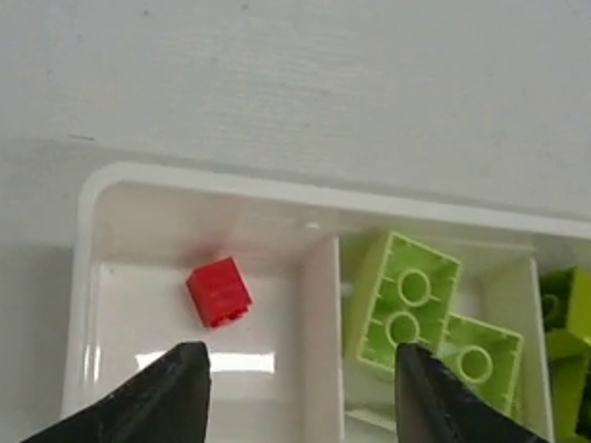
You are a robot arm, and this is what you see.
If you ran np.flipud on the photo, which side would the lime-green brick at (407,280) appear on, left or right?
right
Which way should the camera pan to push the lime-green brick at (407,280) out of the frame as quickly as possible: right or left?
left
If a camera's view just spans the small red lego at (218,293), would the lime-green brick at (407,280) at that same distance fit inside it too?
no
If a claw at its widest opening fit the lime-green brick at (407,280) with no room to spare, could it pick up the small red lego at (218,293)?
yes
